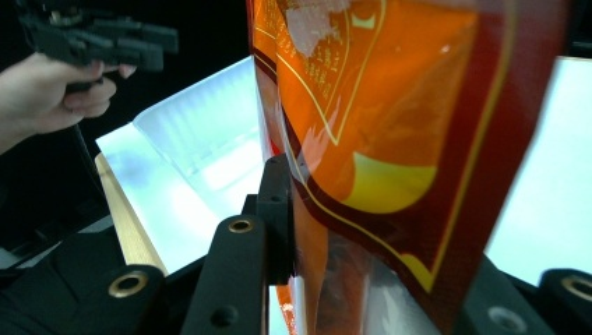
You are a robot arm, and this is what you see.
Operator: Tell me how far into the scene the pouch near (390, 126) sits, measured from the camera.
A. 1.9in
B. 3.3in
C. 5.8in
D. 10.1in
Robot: A. 1.9in
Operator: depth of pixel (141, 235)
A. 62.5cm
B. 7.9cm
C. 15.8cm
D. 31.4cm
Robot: D. 31.4cm
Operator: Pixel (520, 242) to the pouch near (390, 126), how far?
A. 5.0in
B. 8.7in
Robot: B. 8.7in
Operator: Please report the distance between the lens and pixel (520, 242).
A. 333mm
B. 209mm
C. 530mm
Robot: B. 209mm
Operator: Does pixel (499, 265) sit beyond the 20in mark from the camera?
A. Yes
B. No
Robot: B. No
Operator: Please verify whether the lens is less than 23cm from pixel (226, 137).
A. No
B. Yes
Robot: A. No
